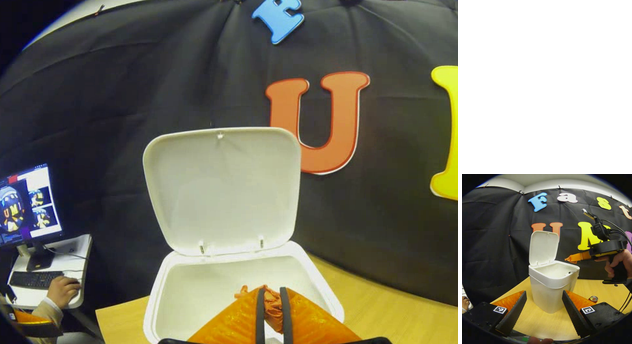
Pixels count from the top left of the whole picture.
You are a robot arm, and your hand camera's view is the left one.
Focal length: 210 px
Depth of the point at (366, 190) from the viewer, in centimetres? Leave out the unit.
38
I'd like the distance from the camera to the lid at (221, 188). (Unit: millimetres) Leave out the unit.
265
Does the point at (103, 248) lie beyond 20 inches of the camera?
Yes
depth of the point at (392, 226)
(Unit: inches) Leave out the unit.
13
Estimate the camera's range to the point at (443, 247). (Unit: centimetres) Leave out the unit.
22
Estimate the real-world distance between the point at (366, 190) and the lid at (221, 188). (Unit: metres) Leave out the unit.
0.33
